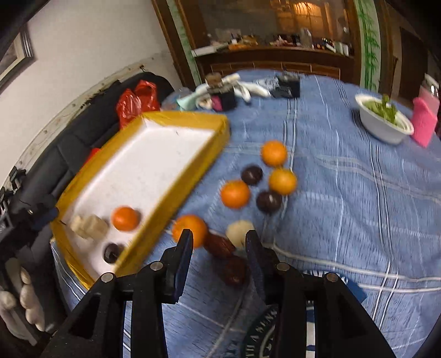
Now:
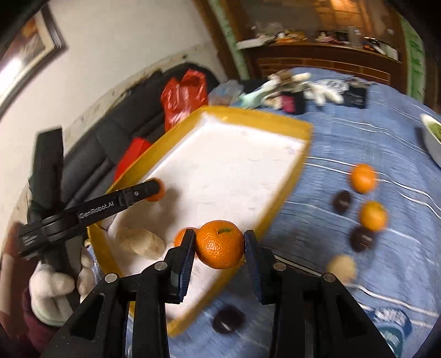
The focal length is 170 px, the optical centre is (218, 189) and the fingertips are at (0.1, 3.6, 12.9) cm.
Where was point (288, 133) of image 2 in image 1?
[208, 127]
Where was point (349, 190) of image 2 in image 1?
[261, 165]
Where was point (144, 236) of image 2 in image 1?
[91, 221]
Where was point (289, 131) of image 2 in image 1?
[209, 125]
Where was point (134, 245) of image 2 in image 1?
[84, 229]
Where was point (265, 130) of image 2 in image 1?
[192, 127]
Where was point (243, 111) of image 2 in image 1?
[177, 113]
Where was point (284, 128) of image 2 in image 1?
[206, 123]
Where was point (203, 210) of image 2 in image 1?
[136, 195]
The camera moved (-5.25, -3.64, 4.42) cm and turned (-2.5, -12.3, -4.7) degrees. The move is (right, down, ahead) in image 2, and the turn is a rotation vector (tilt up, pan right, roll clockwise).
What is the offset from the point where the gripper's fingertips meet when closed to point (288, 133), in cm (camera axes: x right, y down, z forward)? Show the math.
Match in image 1: (208, 127)
Lens distortion: too large to triangulate
Depth by eye ≈ 24.0 cm
Right of the camera ≈ 11.0 cm
Down from the camera ≈ -8.8 cm
Offset = (right, down, depth) - fingertips = (11.0, -8.8, 24.0) - (0.1, 3.6, 12.9) = (10.9, -12.4, 11.1) cm
Between the fingers? no
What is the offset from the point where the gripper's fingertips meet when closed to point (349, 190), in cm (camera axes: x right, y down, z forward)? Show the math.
Match in image 1: (261, 165)
Lens distortion: too large to triangulate
Depth by eye ≈ 16.5 cm
Right of the camera ≈ 16.4 cm
Down from the camera ≈ 0.1 cm
Offset = (right, down, depth) - fingertips = (16.4, 0.1, 16.5) - (0.1, 3.6, 12.9) = (16.3, -3.5, 3.6) cm
Between the fingers? no
